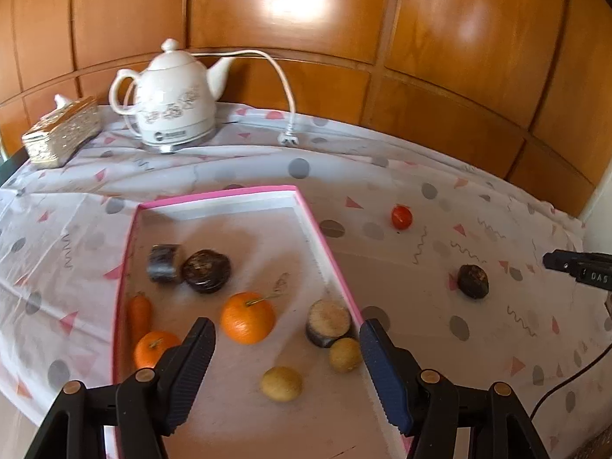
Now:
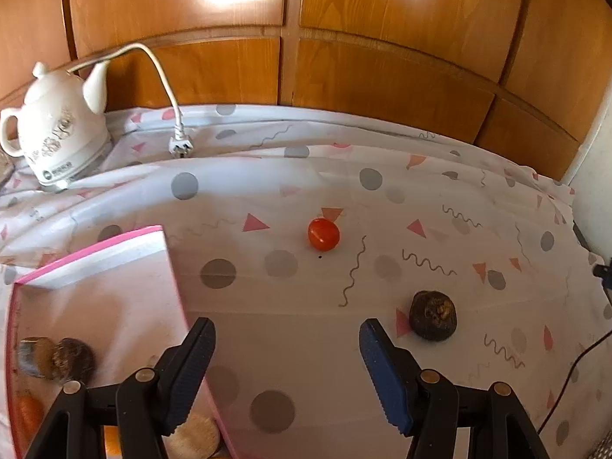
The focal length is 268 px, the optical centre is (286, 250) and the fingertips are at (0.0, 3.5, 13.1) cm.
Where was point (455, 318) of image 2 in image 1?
[487, 286]
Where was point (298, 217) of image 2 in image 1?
[381, 205]
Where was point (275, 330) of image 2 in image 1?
[374, 269]
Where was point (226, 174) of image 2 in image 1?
[330, 167]
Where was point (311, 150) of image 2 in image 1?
[390, 163]
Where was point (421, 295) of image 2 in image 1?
[465, 266]
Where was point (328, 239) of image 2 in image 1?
[405, 222]
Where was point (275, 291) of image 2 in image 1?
[371, 246]
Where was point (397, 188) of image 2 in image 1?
[446, 201]
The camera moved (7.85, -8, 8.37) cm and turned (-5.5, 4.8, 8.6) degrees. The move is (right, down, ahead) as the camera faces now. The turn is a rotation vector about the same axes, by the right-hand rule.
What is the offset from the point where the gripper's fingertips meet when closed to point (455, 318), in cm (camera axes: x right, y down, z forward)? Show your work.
Match in image 1: (487, 286)
Lens distortion: too large to triangulate
Depth ≈ 19.7 cm
Right of the camera ≈ 14.9 cm
Down from the camera ≈ 6.0 cm
Offset = (right, down, depth) − fingertips = (14.9, 6.0, 19.7) − (0.0, 3.5, 13.1) = (14.9, 2.5, 6.6) cm
Between the fingers? no
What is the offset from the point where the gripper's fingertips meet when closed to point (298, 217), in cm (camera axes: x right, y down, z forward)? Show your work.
Match in image 1: (381, 205)
Lens distortion: too large to triangulate
Depth ≈ 27.6 cm
Right of the camera = (x − centre x) × depth ÷ focal length = (298 − 286) × 27.6 ÷ 268 = 1.2 cm
Down from the camera = (y − centre y) × depth ÷ focal length = (217 − 250) × 27.6 ÷ 268 = -3.4 cm
Offset = (right, down, depth) − fingertips = (1.2, -3.4, 27.6) − (0.0, 3.5, 13.1) = (1.2, -6.9, 14.5) cm
Between the fingers? no
